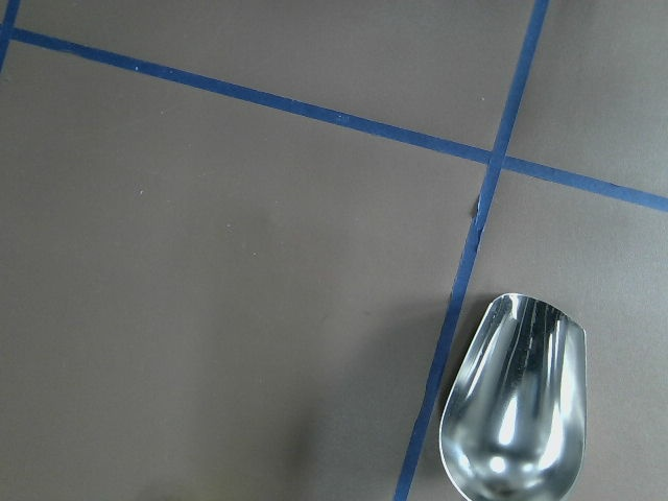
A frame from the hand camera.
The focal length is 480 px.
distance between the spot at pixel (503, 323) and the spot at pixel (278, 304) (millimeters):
167
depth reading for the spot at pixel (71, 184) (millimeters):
379
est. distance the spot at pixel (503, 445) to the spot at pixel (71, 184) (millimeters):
378
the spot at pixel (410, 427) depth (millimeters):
365
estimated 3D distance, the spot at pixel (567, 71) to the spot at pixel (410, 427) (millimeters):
291
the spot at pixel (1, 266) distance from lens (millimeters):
383
